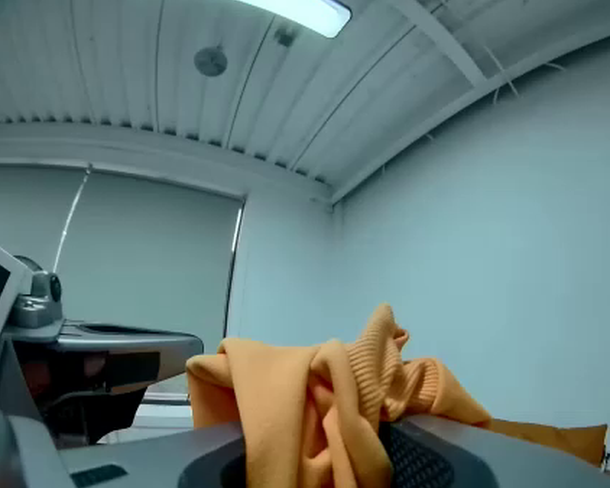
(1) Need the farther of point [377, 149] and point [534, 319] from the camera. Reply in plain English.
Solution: Of point [377, 149] and point [534, 319], the one farther from the camera is point [377, 149].
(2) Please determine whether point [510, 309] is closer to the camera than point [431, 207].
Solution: Yes
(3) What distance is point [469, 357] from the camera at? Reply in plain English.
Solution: Point [469, 357] lies at roughly 0.85 m from the camera.
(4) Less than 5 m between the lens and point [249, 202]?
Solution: Yes
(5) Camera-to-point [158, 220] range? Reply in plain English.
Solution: As far as I can tell, point [158, 220] is 1.94 m from the camera.
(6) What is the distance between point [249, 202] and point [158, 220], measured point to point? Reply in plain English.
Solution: Point [249, 202] and point [158, 220] are 0.87 m apart.
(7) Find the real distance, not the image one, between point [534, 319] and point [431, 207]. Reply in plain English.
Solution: Going straight from point [534, 319] to point [431, 207] covers 1.01 m.
